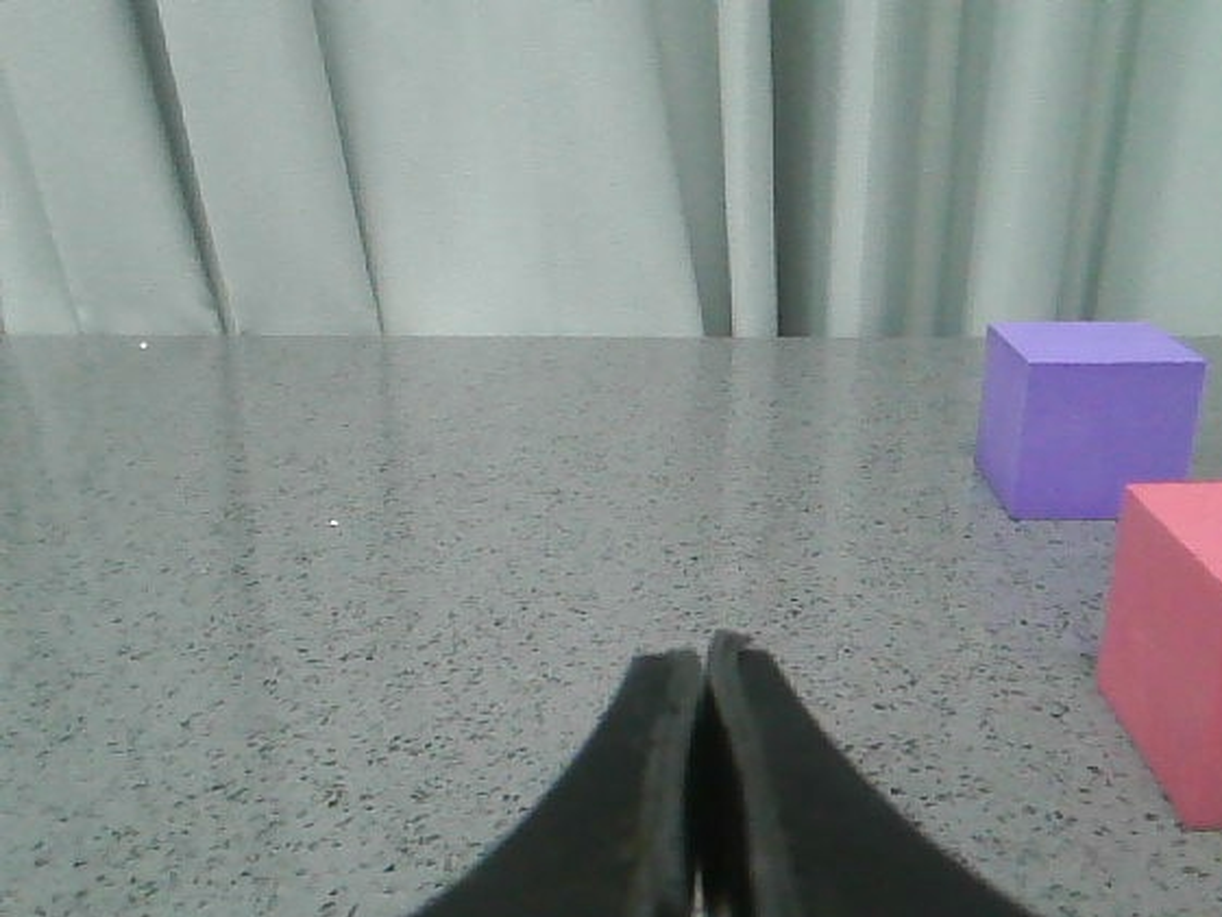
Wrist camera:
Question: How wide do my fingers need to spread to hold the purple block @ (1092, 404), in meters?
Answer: 0.078 meters.

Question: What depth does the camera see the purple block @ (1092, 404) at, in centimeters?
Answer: 37.6 centimeters.

